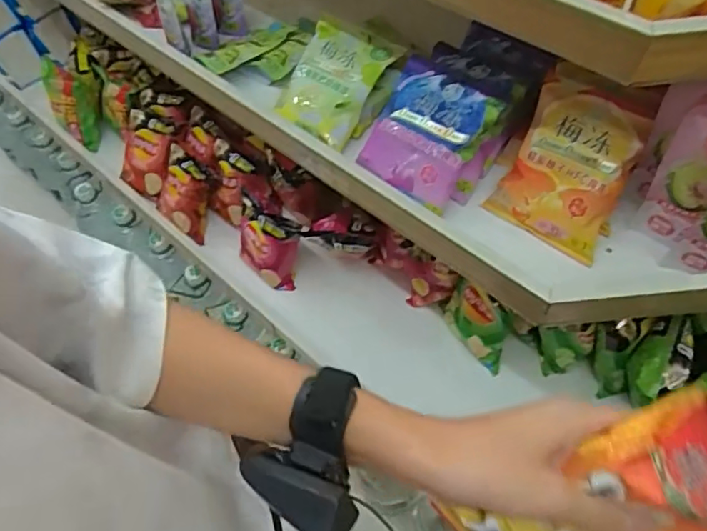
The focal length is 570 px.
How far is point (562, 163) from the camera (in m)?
0.751
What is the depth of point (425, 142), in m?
0.814
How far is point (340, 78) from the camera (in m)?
0.915
